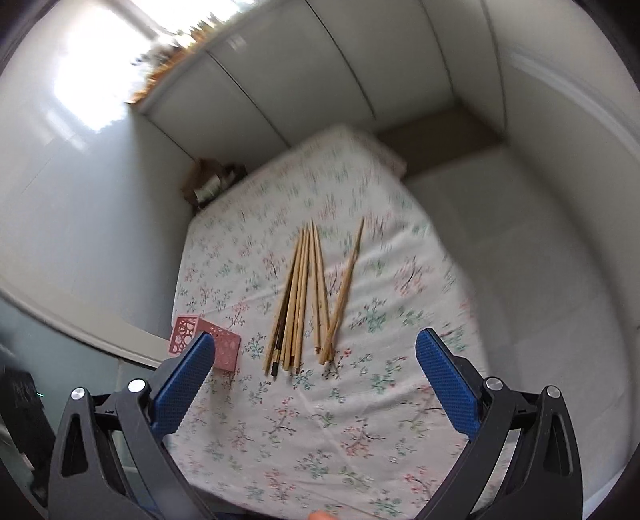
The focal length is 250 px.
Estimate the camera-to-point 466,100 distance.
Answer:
73.2 cm.
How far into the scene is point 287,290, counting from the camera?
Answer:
41.3 cm.
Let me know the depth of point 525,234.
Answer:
49.8 cm.
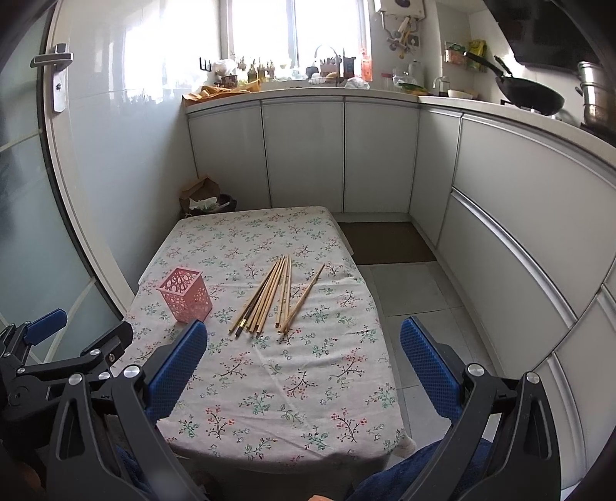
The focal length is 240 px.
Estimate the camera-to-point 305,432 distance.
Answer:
28.1 cm.
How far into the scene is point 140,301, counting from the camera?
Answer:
50.1 cm.
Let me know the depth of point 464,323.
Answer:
76.2 cm.
